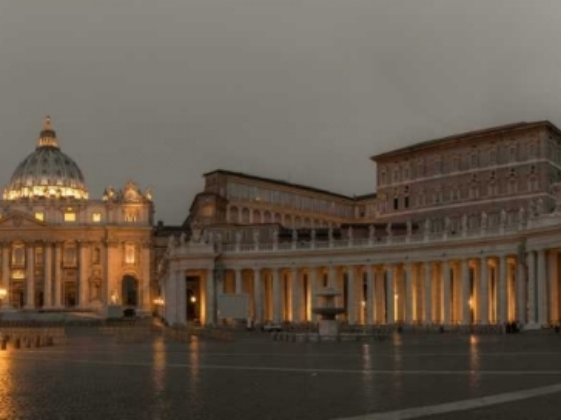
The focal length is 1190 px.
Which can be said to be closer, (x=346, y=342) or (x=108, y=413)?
(x=108, y=413)

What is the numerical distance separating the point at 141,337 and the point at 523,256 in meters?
26.8

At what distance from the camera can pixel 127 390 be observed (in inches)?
932

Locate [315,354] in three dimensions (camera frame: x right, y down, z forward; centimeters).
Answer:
(115, 486, 4008)

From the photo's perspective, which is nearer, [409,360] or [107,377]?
[107,377]

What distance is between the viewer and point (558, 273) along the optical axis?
77129 mm

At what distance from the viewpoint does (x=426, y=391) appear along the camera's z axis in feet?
75.2

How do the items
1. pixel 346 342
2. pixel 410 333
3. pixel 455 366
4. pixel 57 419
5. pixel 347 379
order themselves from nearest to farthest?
1. pixel 57 419
2. pixel 347 379
3. pixel 455 366
4. pixel 346 342
5. pixel 410 333

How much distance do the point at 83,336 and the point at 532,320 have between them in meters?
27.7

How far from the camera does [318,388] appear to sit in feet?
78.4

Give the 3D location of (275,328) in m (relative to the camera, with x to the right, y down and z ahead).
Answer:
(-0.37, 7.85, 78.81)

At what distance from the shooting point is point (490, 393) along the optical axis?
74.0 feet

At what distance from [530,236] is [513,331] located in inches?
359

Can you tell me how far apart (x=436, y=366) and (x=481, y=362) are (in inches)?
105

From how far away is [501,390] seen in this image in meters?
23.3

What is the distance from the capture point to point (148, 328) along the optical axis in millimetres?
70589

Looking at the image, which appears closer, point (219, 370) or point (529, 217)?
point (219, 370)

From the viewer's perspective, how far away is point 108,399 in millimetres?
21407

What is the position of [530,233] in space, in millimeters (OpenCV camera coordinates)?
(15557, 1442, 75704)

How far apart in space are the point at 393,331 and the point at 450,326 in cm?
719

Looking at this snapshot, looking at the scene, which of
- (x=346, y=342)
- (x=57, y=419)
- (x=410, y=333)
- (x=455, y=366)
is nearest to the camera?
(x=57, y=419)

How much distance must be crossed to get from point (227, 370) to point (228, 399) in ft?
30.7

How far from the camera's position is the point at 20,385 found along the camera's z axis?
24.7m
